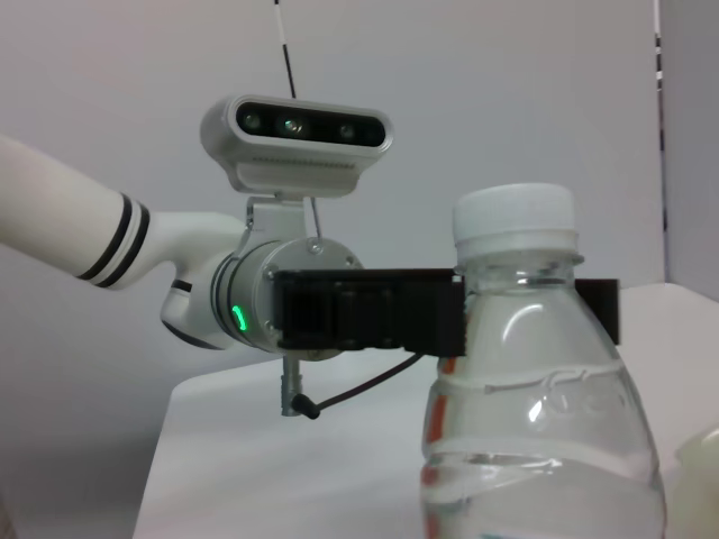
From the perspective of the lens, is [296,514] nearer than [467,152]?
Yes

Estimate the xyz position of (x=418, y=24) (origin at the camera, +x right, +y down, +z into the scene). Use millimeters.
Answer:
(54, -258, 714)

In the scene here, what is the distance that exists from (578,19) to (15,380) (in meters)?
0.72

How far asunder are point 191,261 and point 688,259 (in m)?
0.60

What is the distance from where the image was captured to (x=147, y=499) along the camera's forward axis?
1.754 feet

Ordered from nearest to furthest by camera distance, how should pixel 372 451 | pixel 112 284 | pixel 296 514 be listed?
pixel 112 284 → pixel 296 514 → pixel 372 451

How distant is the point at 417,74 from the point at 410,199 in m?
0.13

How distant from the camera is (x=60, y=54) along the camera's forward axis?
2.235 feet

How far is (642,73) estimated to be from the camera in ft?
2.47

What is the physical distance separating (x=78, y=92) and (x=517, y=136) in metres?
0.46

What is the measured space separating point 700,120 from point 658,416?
339 millimetres

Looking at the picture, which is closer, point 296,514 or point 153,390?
point 296,514

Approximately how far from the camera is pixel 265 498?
1.671 feet

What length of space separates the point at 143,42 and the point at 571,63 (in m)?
0.45

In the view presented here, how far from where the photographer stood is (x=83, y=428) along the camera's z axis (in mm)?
771

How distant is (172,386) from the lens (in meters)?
0.77

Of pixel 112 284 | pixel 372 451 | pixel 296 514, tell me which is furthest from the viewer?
pixel 372 451

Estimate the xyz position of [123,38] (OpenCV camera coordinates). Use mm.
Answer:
(-243, -231, 685)

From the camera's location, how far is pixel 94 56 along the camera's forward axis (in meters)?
0.69

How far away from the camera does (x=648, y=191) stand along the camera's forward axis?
0.79 m

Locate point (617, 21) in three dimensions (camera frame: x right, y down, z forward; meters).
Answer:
(0.268, -0.267, 0.735)

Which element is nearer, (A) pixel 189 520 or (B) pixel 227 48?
(A) pixel 189 520

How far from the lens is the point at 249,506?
50.1cm
